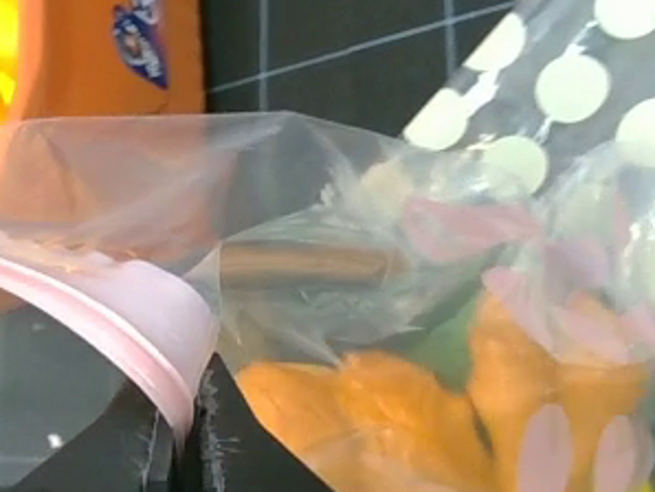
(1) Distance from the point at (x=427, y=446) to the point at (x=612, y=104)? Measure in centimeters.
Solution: 18.3
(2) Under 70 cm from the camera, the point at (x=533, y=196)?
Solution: Yes.
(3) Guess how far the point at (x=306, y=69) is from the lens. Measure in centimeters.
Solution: 47.3
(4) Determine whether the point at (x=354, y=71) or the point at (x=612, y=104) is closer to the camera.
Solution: point at (x=612, y=104)
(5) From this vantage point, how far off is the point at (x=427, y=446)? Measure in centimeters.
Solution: 27.0
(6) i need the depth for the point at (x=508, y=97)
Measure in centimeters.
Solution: 39.7
